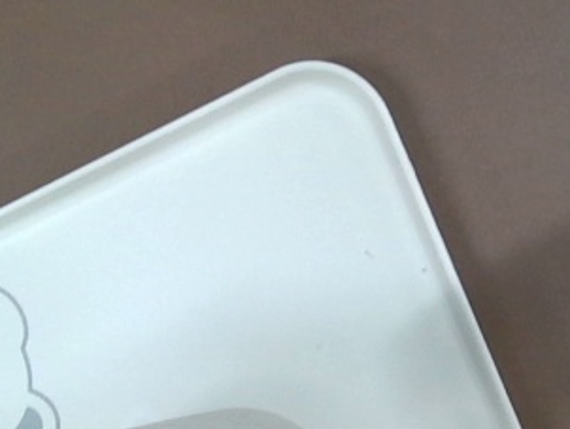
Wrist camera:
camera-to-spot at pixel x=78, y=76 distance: 0.33 meters
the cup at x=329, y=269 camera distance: Not visible
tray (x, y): x=191, y=278
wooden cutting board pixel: Not in frame
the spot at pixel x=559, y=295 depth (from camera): 0.27 meters
